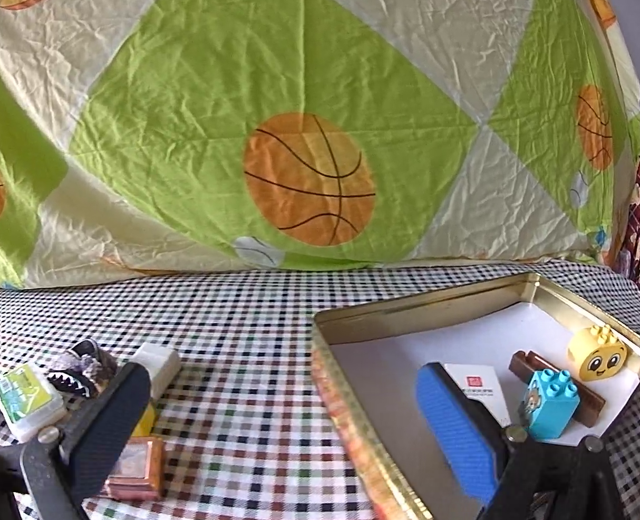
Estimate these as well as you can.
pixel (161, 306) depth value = 35.3 cm
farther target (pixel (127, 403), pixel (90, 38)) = pixel (90, 38)
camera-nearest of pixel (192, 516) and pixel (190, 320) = pixel (192, 516)
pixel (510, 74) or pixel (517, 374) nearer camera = pixel (517, 374)
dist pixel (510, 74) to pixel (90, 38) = 56.8 cm
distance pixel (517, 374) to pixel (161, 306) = 38.8 cm
